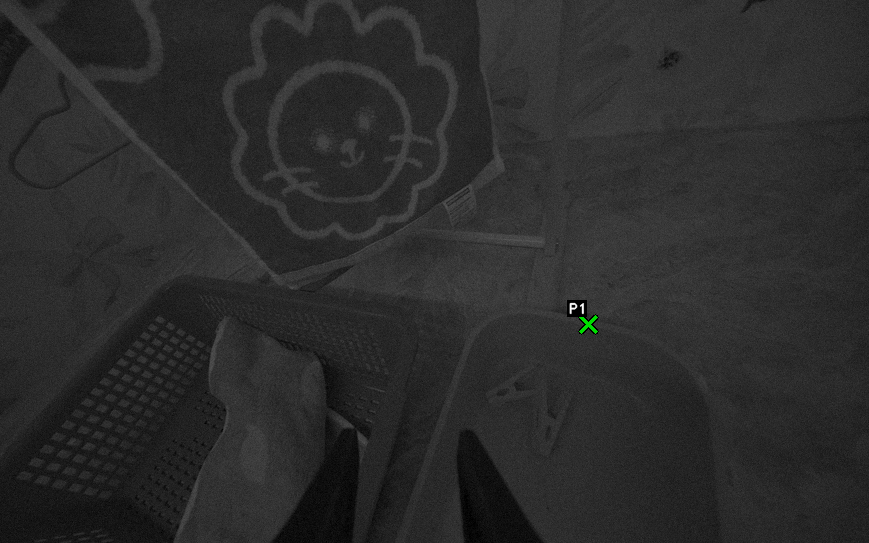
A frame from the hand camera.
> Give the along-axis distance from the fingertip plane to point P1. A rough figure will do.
14cm.
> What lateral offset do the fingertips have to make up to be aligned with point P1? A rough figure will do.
14cm to the right.
